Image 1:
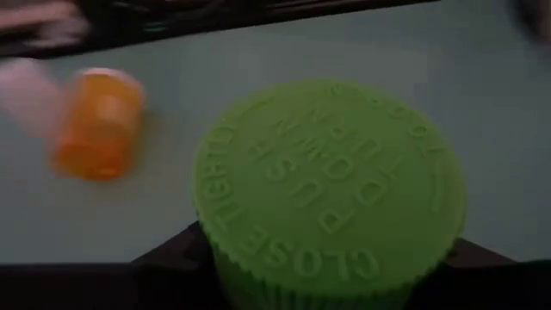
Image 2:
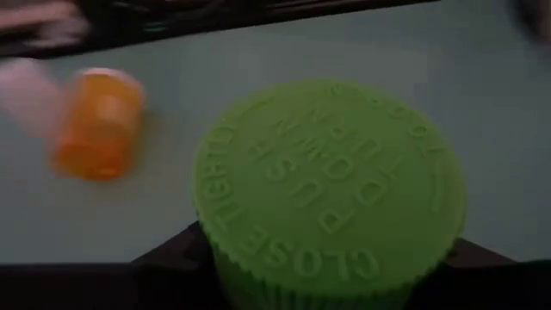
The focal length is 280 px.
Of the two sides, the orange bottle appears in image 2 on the left.
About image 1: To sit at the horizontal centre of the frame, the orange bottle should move right.
